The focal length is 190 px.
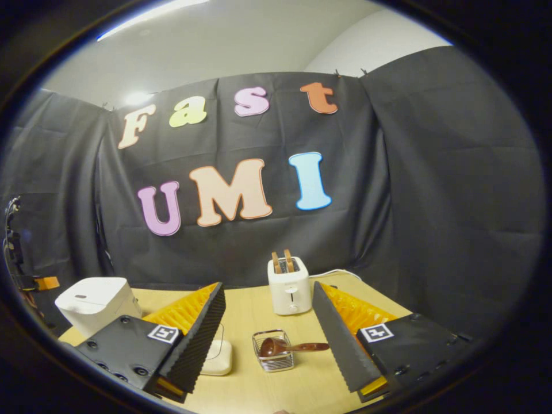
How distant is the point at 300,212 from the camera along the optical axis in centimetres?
85.3

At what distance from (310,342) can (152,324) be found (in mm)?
484

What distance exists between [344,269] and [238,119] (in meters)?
1.010

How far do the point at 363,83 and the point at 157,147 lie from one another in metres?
1.387

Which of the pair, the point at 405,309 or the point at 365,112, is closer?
the point at 405,309

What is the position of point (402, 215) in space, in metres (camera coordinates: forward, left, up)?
(0.793, -0.660, -0.043)

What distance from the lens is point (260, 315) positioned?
52.2cm

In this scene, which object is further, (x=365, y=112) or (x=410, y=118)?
(x=365, y=112)

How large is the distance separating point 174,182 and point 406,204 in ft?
3.856

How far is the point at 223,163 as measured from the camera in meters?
0.843

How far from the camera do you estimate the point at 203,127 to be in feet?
2.769

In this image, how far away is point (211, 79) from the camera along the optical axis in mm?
873

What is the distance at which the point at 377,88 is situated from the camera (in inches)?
31.19

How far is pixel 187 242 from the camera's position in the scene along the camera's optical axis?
31.80 inches

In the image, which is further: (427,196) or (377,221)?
(377,221)

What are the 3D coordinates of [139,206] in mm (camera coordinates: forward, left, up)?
(784, 724, 11)

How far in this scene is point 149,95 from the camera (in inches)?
32.05
